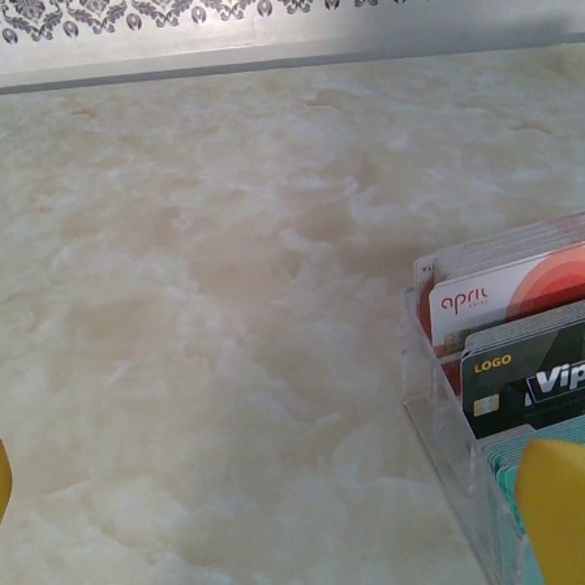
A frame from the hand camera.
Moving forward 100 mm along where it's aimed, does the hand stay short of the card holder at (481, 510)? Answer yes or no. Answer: no
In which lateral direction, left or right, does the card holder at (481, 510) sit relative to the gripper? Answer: right
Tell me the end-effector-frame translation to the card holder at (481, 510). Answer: 87 mm right; 98 mm down; 70 mm forward
